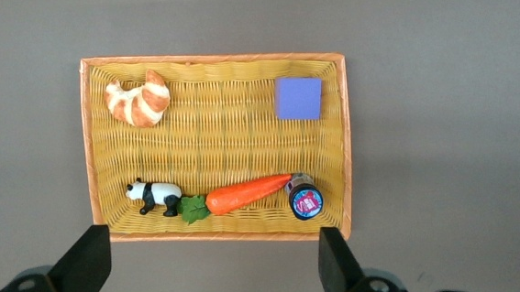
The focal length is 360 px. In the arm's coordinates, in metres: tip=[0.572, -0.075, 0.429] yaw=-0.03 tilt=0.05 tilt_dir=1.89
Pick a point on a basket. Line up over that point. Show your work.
Basket: at (218, 136)
Spot straight below the gripper: (235, 140)
Offset right in the picture ≈ -0.028 m
Offset up in the picture ≈ 0.007 m
Picture right, in the arm's axes = (cos(yaw), sin(yaw)) = (cos(-0.03), sin(-0.03)) = (1.000, -0.030)
Picture up, in the arm's axes = (-sin(yaw), cos(yaw)) = (0.030, 1.000)
Move = offset right × picture right + offset up × picture up = -0.028 × (1.000, -0.030) + 0.007 × (0.030, 1.000) = (-0.028, 0.008) m
New position = tip + move = (0.572, -0.075) + (-0.028, 0.008) = (0.544, -0.067) m
Distance to move = √((-0.028)² + 0.008²) = 0.029 m
Lined up already (within 0.02 m)? 0.029 ≥ 0.02, so no
